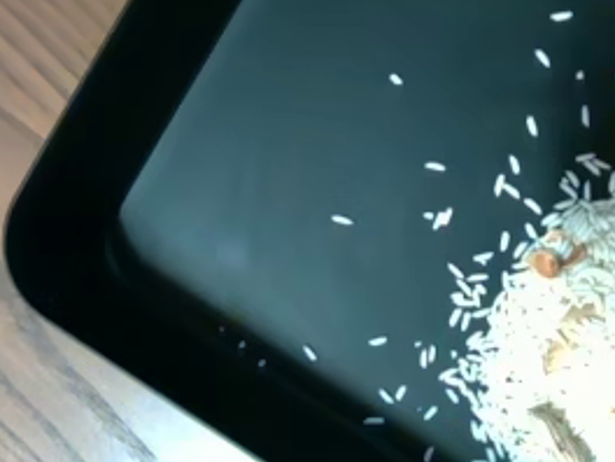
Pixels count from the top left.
the spot at pixel <534, 316> z distance from camera - 23.4 cm
distance from camera to the spot at pixel <488, 416> - 24.0 cm
estimated depth of the spot at pixel <338, 110> - 25.1 cm
depth at the spot at pixel <392, 187> - 24.7 cm
the spot at pixel <338, 110> distance from the spot at pixel <488, 416> - 11.1 cm
the spot at pixel <448, 390> distance from the spot at pixel <392, 187> - 6.9 cm
